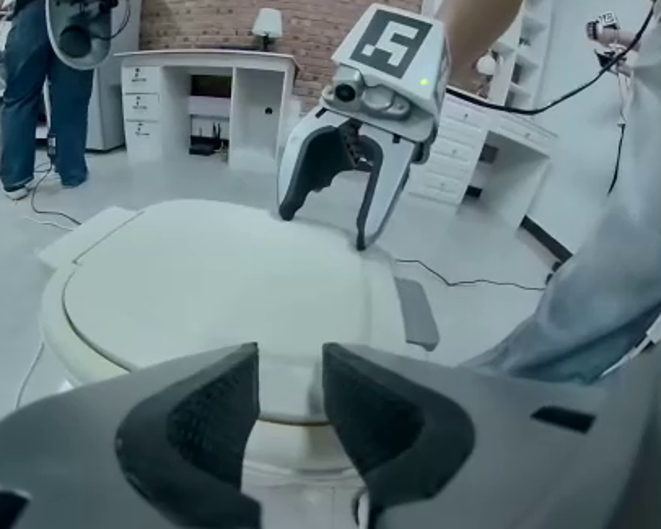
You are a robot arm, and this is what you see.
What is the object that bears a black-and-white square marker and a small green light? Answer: A robotic gripper
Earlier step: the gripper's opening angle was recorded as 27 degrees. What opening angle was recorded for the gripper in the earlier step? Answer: 27 degrees
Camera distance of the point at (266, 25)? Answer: About 1.14 metres.
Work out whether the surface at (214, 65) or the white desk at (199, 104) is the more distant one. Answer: The white desk at (199, 104).
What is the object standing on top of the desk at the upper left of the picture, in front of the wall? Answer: A table lamp
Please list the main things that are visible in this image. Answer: Toilet with closed lid, grippers, desks, lamp, brick wall, people, cables
